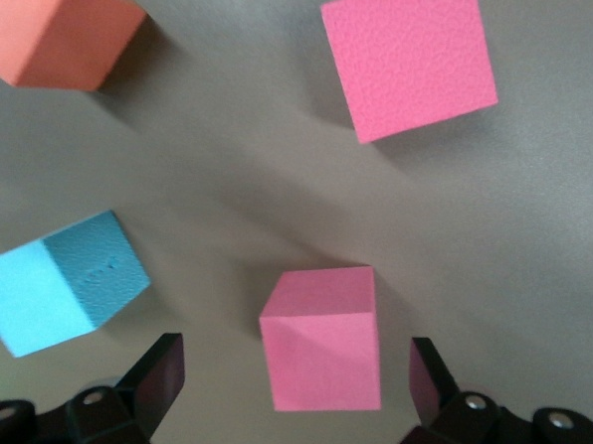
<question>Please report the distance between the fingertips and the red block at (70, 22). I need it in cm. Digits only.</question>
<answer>18.8</answer>
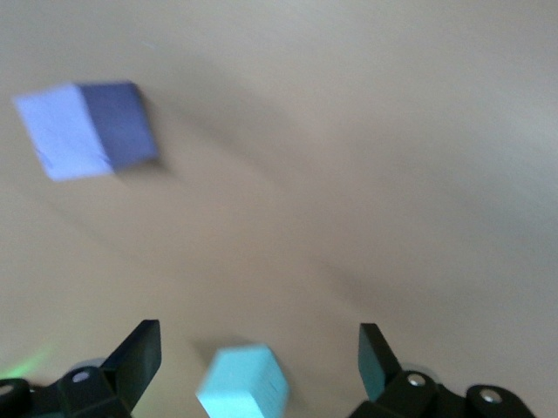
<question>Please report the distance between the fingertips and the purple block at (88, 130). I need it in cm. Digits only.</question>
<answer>18.9</answer>
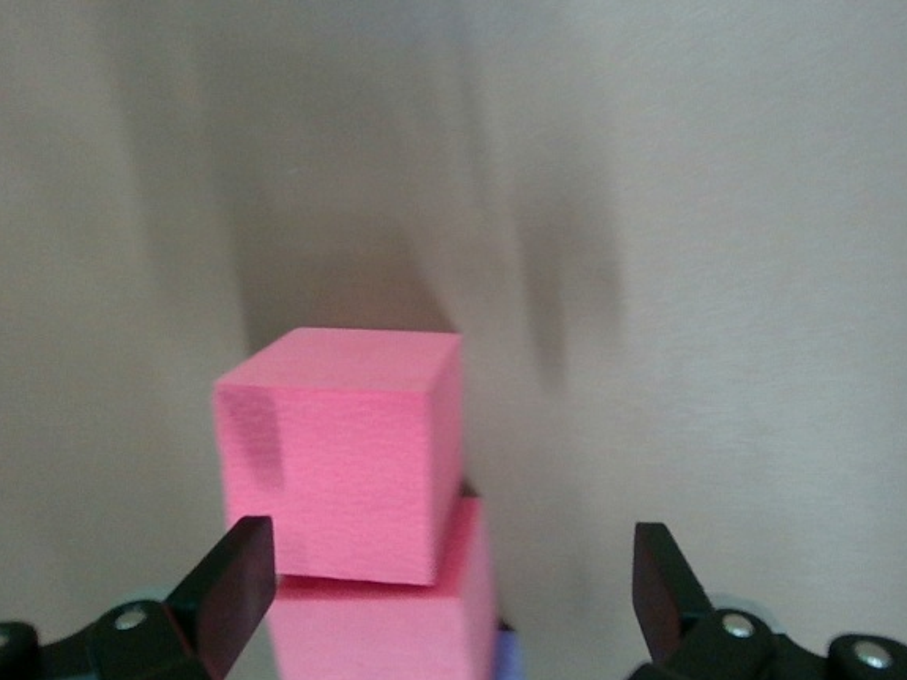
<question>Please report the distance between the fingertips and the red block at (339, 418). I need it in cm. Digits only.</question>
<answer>4.8</answer>
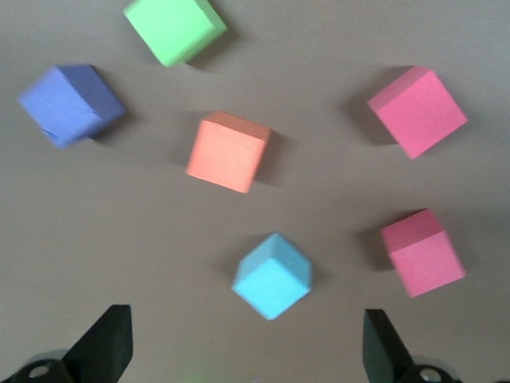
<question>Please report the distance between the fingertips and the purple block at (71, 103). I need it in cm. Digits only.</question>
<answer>32.6</answer>
